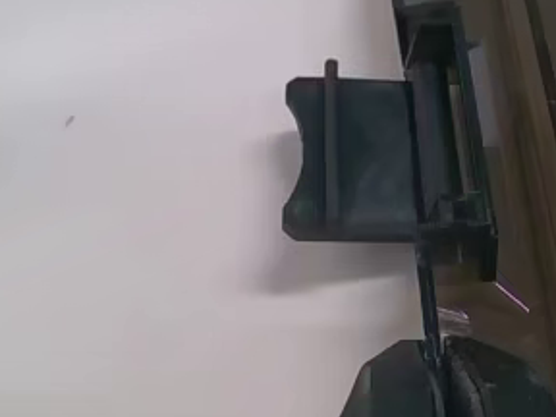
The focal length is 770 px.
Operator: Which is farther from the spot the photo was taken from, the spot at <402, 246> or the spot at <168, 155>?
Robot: It's the spot at <168, 155>.
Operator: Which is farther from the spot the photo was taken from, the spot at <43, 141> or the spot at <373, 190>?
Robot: It's the spot at <43, 141>.
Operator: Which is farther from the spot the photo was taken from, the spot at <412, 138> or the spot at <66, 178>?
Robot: It's the spot at <66, 178>.
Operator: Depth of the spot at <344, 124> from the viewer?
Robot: 0.120 m or so.
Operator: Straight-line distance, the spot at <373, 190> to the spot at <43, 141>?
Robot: Somewhere around 0.071 m.
